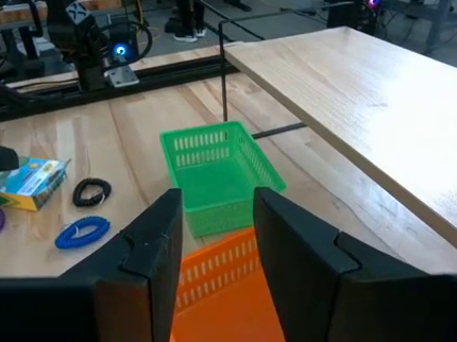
<question>Which way should the camera pan to push the yellow Crayola pack at <19, 188> out of the frame as quickly as possible: right or left?
(A) right
(B) left</question>
<answer>(A) right</answer>
<question>Scanning the image from right to left, would you reach the yellow Crayola pack at <19, 188> before or after the gripper?
(A) before
(B) after</question>
<answer>(B) after</answer>
